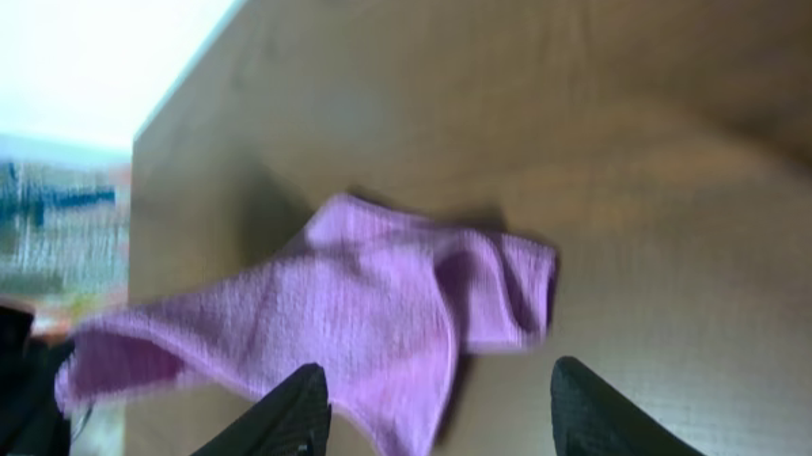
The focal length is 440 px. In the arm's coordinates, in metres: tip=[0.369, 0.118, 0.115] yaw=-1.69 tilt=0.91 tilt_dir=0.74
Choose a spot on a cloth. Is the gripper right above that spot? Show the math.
Cloth: at (390, 289)
Going straight down, the gripper lands at: (640, 339)
Error right in the picture ≈ -0.152 m
Error up in the picture ≈ 0.019 m
Picture right, in the arm's axes = (cos(yaw), sin(yaw)) = (cos(-1.69), sin(-1.69)) = (-0.119, -0.993)
Picture up, in the arm's axes = (-sin(yaw), cos(yaw)) = (0.993, -0.119)
Move = error right × picture right + error up × picture up = -0.152 × (-0.119, -0.993) + 0.019 × (0.993, -0.119) = (0.037, 0.149) m
New position = tip + move = (0.369, 0.118) + (0.037, 0.149) = (0.406, 0.267) m
Length of the move = √(0.037² + 0.149²) = 0.154 m
Lined up (within 0.02 m)? 0.154 ≥ 0.02, so no
